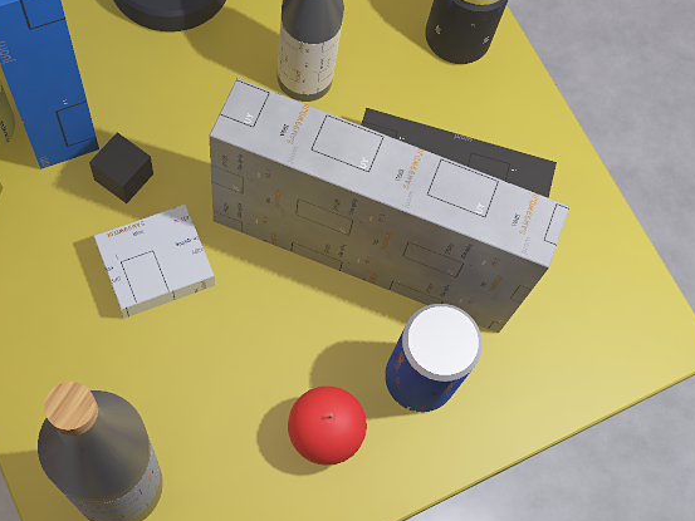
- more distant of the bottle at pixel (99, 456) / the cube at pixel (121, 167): The cube.
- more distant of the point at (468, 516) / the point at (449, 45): The point at (468, 516).
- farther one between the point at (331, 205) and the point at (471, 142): The point at (471, 142).
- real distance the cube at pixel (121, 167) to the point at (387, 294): 272 mm.
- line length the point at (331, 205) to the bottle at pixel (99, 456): 293 mm.
